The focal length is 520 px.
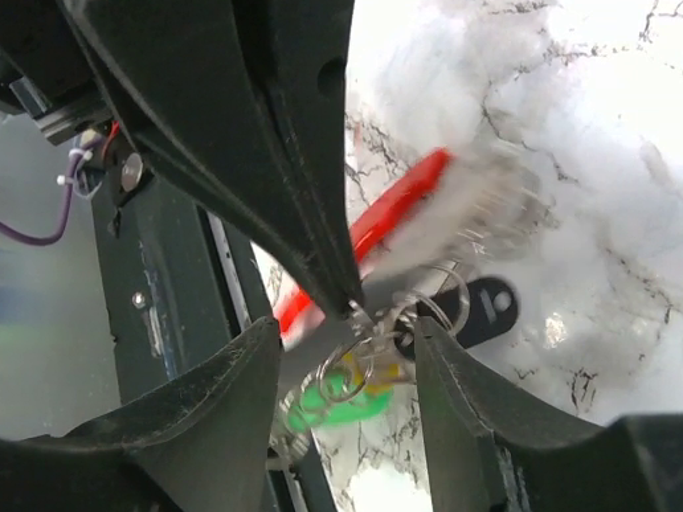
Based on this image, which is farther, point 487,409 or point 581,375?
point 581,375

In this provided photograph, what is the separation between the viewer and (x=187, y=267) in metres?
0.34

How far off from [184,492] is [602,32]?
196mm

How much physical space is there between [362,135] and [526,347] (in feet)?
0.43

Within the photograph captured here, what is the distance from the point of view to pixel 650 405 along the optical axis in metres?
0.15

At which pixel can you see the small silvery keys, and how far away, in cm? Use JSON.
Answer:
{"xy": [334, 400], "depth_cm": 19.1}

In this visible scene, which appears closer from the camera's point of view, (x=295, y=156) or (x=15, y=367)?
(x=295, y=156)

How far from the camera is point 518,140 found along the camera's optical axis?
7.81 inches

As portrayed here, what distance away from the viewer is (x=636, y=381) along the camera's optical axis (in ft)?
0.52

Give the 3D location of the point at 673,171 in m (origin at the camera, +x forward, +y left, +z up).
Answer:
(0.160, -0.106, 0.027)

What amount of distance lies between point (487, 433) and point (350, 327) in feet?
0.34

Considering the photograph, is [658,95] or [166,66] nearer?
[166,66]

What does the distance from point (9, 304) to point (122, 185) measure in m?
0.26

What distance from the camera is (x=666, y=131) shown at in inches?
6.42

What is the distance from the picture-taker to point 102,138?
46.0 centimetres

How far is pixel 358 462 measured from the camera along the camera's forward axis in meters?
0.23

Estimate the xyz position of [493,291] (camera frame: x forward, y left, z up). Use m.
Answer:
(0.193, -0.057, -0.013)

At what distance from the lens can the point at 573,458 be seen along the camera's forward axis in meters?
0.04
